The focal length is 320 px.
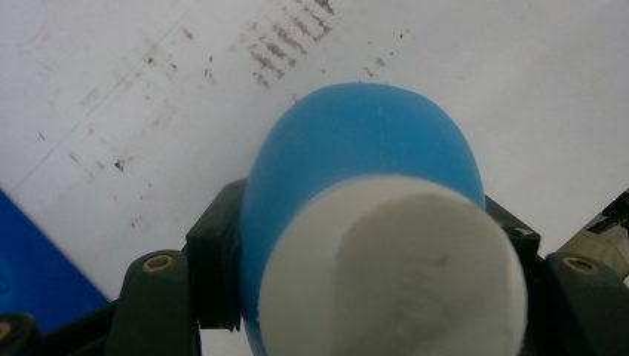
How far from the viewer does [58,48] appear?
0.221m

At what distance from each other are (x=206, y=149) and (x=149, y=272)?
16.8 cm

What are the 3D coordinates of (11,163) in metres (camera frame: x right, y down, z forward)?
(-0.215, -0.010, 0.226)

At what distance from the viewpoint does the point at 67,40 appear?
220 millimetres

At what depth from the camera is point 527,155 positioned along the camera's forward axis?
0.738 ft

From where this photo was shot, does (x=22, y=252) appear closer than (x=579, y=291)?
No

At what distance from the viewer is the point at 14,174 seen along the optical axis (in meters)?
0.226

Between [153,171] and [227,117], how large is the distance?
0.065 meters

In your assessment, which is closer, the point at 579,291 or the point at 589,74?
the point at 579,291

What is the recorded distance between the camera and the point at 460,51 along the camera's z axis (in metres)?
0.220

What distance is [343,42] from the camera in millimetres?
220

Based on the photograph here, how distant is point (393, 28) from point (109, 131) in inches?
8.27

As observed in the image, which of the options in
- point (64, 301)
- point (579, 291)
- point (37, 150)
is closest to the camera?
point (579, 291)

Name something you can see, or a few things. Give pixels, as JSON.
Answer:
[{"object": "white cap", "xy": [393, 273]}, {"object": "bottle", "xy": [356, 149]}]

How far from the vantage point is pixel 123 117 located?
22.4 centimetres

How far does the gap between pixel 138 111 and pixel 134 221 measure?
7.8 centimetres

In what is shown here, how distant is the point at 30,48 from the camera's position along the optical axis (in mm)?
221

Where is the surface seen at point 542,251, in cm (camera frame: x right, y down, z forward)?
(16.3, 5.2, 23.0)
